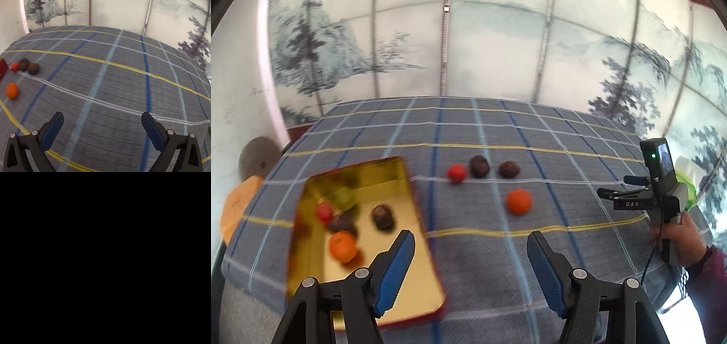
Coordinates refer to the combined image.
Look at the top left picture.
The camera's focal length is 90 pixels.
Seen from the camera, which is farther off, the surface at (78,47) or the surface at (53,97)?
surface at (78,47)
Could you estimate how far the surface at (35,145) is from the camera? [centimeters] A rough figure will do. Digits only.
4
Which one is less deep in the scene, the surface at (84,121) or the surface at (109,90)?
surface at (84,121)
Range to the surface at (44,131)? [centimeters] A rough figure will do. Digits only.
6
Distance of the surface at (121,9) relative to the surface at (44,131)? [centimeters] A rough figure will do. Digits only.
85
i need the depth for the surface at (121,9)
[centimeters] A rough figure will do. Digits only.
56
